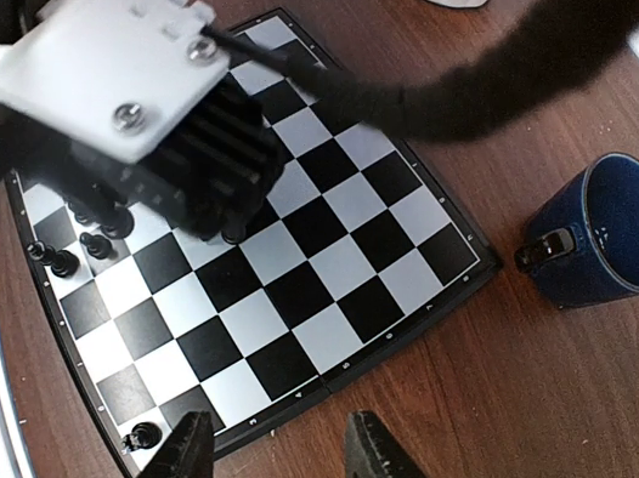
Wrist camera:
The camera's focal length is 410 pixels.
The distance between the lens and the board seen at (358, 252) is 25.4 cm.
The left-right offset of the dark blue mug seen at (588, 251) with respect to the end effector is 17.3 cm right.
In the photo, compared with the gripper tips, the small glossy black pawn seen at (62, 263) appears higher.
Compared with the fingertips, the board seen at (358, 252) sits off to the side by 5.2 cm right.
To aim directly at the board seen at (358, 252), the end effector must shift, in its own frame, down.
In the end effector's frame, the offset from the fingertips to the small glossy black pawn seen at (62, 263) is 14.2 cm left, 4.5 cm down and 15.3 cm forward.
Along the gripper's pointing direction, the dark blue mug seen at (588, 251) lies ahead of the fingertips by 9.5 cm.
